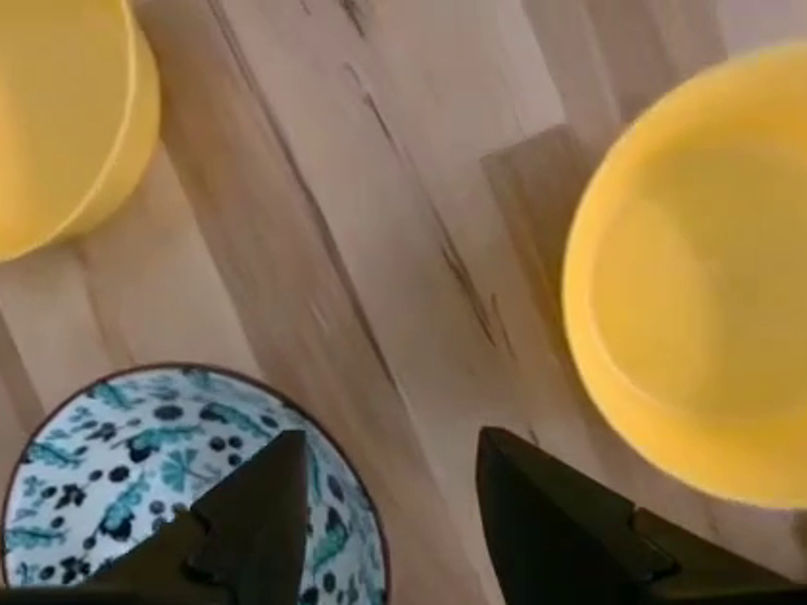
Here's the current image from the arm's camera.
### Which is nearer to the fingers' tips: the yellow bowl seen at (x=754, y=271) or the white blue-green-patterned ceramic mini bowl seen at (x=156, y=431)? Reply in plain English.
Of the yellow bowl seen at (x=754, y=271) and the white blue-green-patterned ceramic mini bowl seen at (x=156, y=431), the fingers are closer to the white blue-green-patterned ceramic mini bowl.

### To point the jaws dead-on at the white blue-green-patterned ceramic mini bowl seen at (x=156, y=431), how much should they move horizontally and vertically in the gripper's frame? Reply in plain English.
To center the white blue-green-patterned ceramic mini bowl seen at (x=156, y=431) on the tool axis, the gripper moves 75 mm left and 49 mm down.

